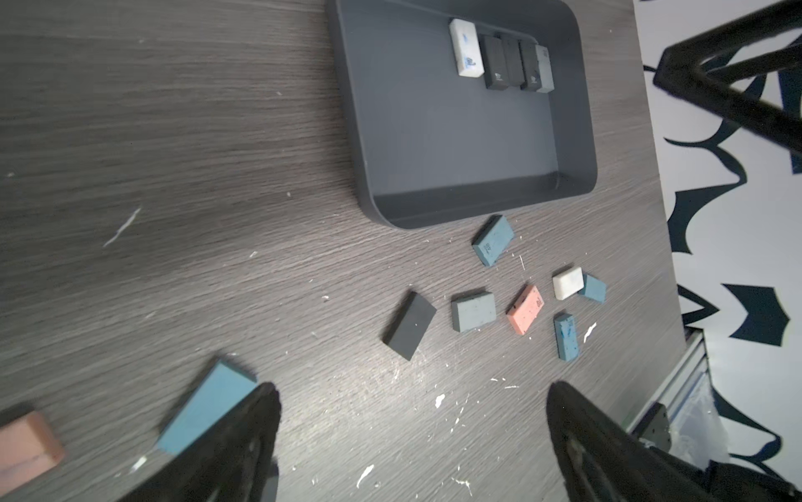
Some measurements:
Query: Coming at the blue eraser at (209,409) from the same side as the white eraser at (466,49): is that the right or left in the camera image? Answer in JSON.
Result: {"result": "right"}
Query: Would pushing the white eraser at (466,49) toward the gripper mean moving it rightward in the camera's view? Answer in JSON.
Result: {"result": "no"}
